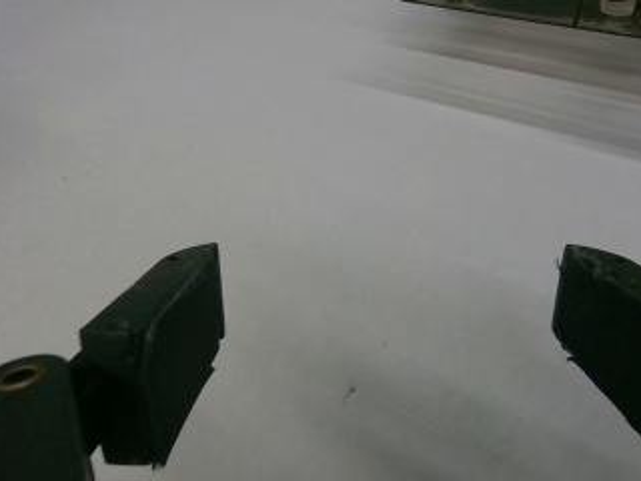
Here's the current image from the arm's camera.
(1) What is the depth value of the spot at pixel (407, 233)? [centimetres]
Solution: The spot at pixel (407, 233) sits about 16.2cm away.
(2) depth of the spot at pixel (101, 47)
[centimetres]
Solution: The depth is 29.3cm.
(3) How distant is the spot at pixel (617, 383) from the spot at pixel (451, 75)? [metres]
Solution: Looks like 0.184m.
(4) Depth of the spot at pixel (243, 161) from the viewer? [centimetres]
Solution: Close to 20.1cm.
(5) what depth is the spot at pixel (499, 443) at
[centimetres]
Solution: It's 11.4cm away.
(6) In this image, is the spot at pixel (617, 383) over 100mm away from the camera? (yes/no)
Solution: No.
